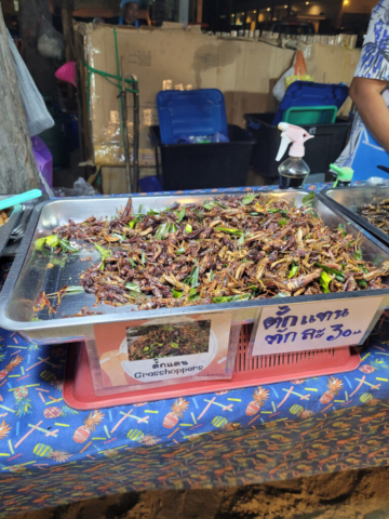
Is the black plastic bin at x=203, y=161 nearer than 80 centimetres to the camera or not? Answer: no
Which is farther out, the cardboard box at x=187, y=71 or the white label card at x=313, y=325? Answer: cardboard box
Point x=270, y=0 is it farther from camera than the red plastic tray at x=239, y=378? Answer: yes
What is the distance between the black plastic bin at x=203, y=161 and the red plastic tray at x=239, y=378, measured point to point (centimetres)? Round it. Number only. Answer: 94
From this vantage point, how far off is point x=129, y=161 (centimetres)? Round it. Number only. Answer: 161
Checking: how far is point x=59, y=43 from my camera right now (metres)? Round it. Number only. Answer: 1.89
